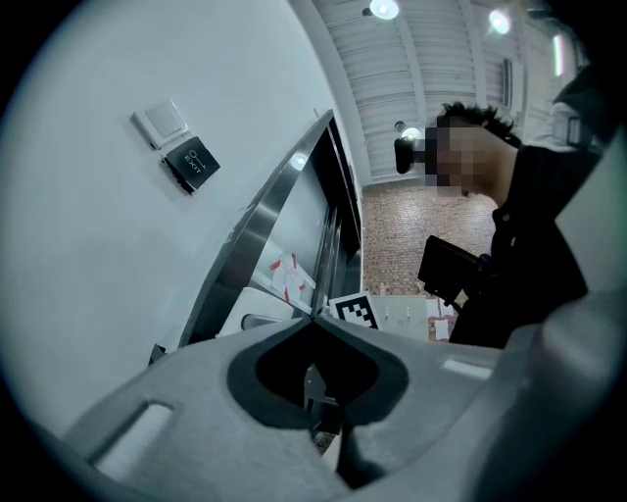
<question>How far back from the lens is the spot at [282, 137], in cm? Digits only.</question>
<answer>52.9</answer>
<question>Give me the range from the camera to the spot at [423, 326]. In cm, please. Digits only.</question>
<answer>154.8</answer>
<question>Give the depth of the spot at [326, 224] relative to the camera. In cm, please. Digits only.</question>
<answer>155.2</answer>
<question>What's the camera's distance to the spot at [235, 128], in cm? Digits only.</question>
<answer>31.2</answer>
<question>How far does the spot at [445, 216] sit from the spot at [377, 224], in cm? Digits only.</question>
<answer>175.0</answer>
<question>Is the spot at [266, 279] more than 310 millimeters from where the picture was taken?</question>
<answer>Yes</answer>
